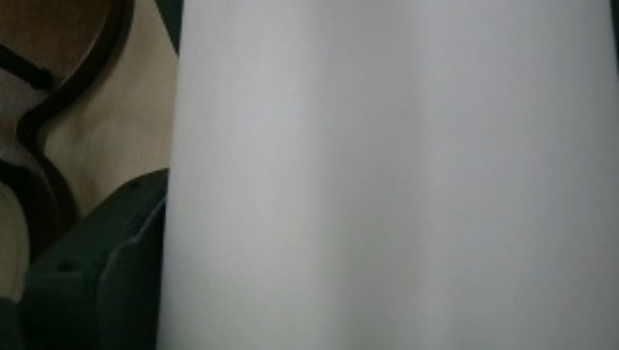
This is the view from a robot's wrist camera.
Out of pixel 12,61 and pixel 429,49, which one is the farther away?
(A) pixel 429,49 (B) pixel 12,61
=> B
Of the two, pixel 35,192 and the plain white cone seen at 401,171, which is closest to the camera?
(A) pixel 35,192 (B) the plain white cone seen at 401,171
=> B
How far from the camera would you say pixel 150,150 is?
(A) 29.9 centimeters (B) 18.6 centimeters
=> B
closer one? pixel 12,113 / pixel 587,28
(A) pixel 12,113 (B) pixel 587,28
=> B
